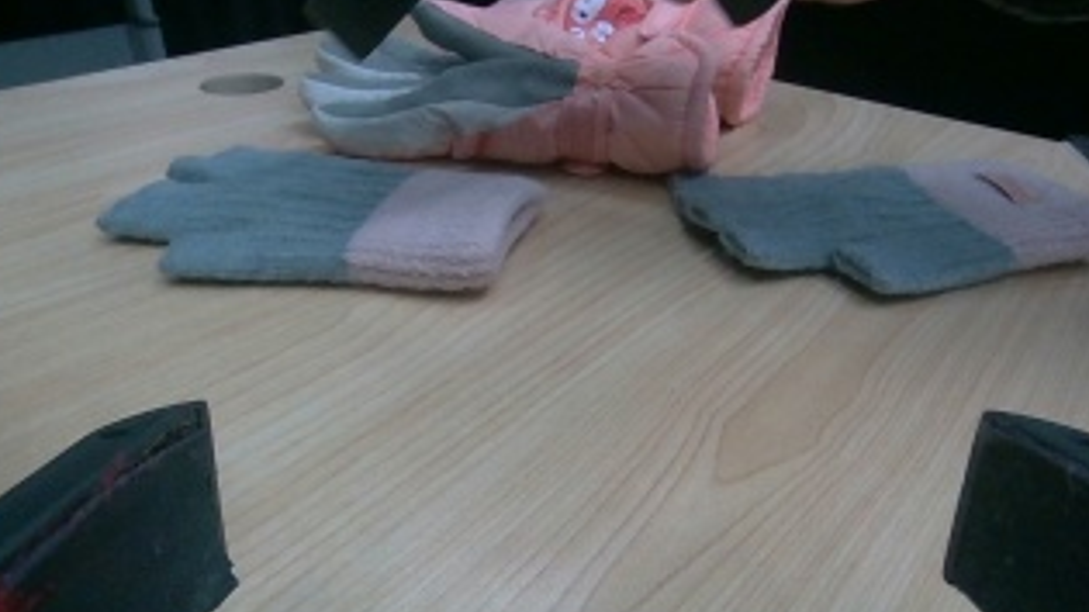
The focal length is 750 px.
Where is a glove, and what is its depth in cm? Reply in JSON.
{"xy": [264, 216], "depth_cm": 28.1}
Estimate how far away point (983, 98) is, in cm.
48.7
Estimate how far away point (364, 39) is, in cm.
24.0
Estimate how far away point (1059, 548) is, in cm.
7.4
